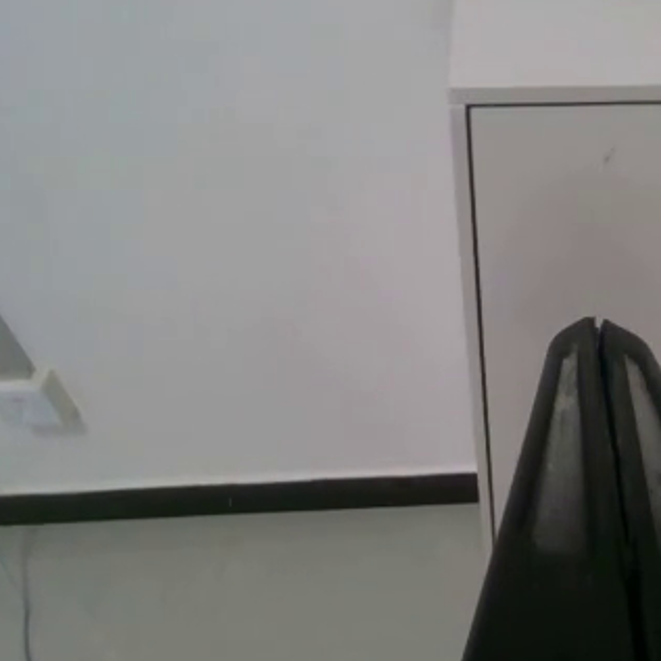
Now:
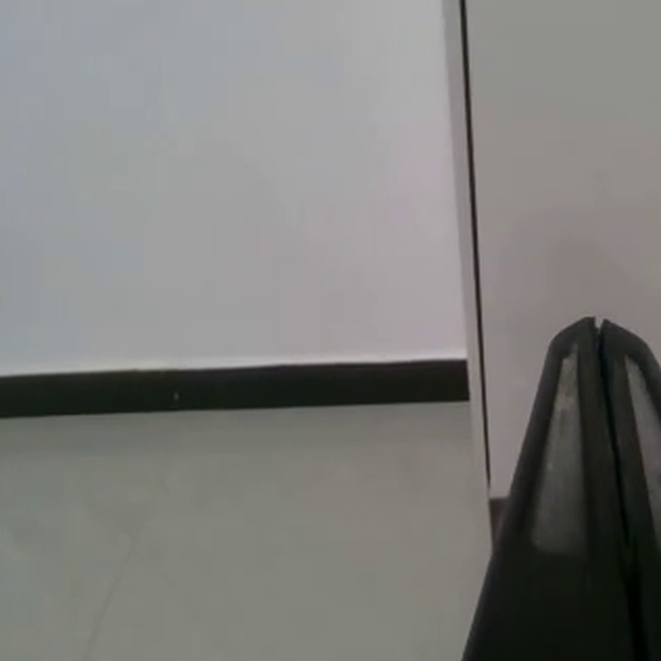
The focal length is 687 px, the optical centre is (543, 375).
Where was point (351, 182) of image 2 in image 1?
[384, 350]
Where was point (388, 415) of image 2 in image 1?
[411, 518]
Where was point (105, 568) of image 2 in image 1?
[182, 659]
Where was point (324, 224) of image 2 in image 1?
[360, 379]
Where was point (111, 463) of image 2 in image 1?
[179, 563]
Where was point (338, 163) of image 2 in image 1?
[374, 338]
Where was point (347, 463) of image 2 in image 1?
[377, 563]
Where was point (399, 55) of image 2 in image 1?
[426, 266]
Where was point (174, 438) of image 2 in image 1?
[230, 540]
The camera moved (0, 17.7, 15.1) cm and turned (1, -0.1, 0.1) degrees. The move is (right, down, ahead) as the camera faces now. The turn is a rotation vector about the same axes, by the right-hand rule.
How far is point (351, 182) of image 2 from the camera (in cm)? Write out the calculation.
In image 1: (384, 350)
Lens distortion: small
With the camera's turn undone = (384, 350) rotated by (-1, 0.1, -0.1) degrees = (385, 362)
Parallax in y = 362 − 182 = 180 px
Pixels from centre = 362 − 375 = -13 px
Depth = (focal length × move down − pixels from centre × move ahead) ÷ parallax = (687 × 17.7 − (-13) × 15.1) ÷ 180 = (12159.9 − (-196.3)) ÷ 180 = 12356.2 ÷ 180 = 68.6 cm
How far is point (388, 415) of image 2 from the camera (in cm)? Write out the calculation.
In image 1: (411, 518)
Lens distortion: small
With the camera's turn undone = (411, 518) rotated by (-1, 0.1, -0.1) degrees = (412, 531)
Parallax in y = 531 − 415 = 116 px
Pixels from centre = 531 − 375 = 156 px
Depth = (focal length × move down − pixels from centre × move ahead) ÷ parallax = (687 × 17.7 − 156 × 15.1) ÷ 116 = (12159.9 − 2355.6) ÷ 116 = 9804.3 ÷ 116 = 84.5 cm
